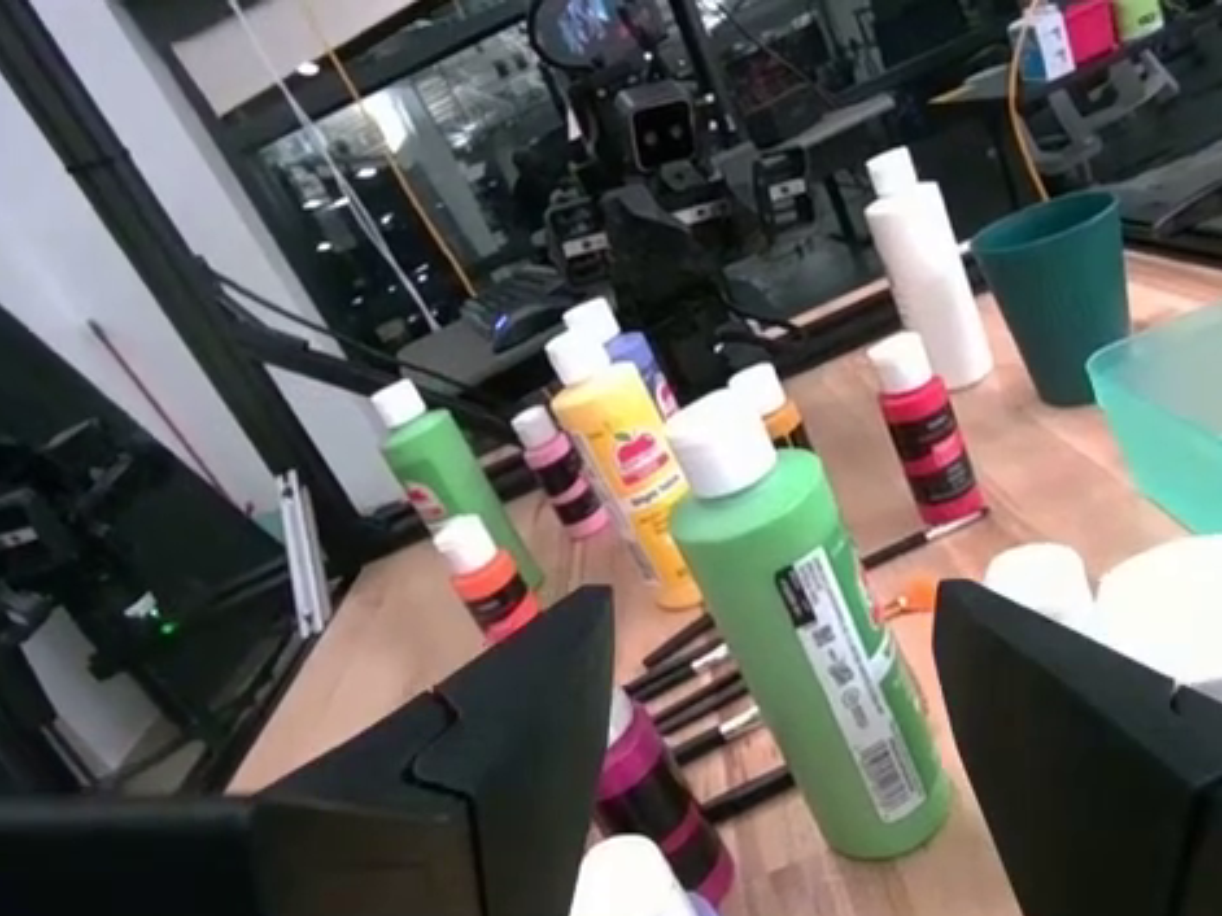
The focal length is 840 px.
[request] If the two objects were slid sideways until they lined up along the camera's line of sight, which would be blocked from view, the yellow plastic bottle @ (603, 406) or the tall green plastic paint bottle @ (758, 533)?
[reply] the yellow plastic bottle
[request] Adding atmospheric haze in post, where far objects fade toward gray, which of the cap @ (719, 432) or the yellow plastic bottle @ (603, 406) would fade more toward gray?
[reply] the yellow plastic bottle
